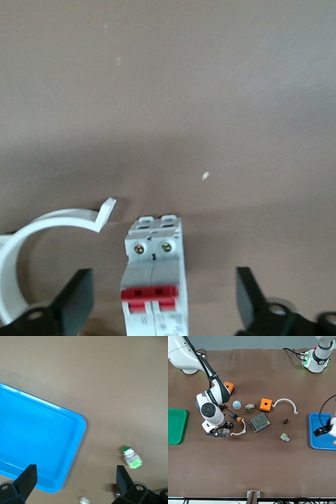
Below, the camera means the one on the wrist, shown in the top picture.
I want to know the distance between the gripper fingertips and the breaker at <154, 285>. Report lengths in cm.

roughly 0.9 cm

